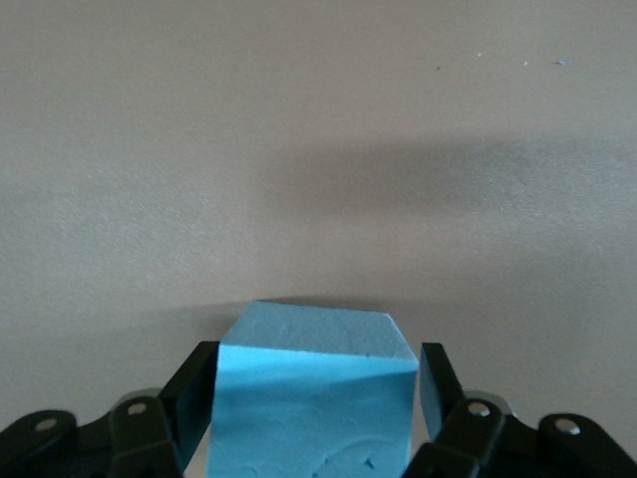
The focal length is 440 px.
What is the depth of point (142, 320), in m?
0.18
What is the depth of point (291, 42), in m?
0.19
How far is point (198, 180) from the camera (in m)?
0.19
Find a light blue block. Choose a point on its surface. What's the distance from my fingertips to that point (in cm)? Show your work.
Where the fingertips would meet: at (319, 376), depth ≈ 16.4 cm
Light blue block: at (315, 387), depth ≈ 13.0 cm
Ahead = object depth - fingertip depth = 13.0 - 16.4 = -3.4 cm
Right of the fingertips ≈ 0.1 cm
Down from the fingertips ≈ -1.0 cm
Distance = sqrt(ahead^2 + right^2 + down^2) = sqrt((-3.4)^2 + 0.1^2 + (-1.0)^2) = 3.5 cm
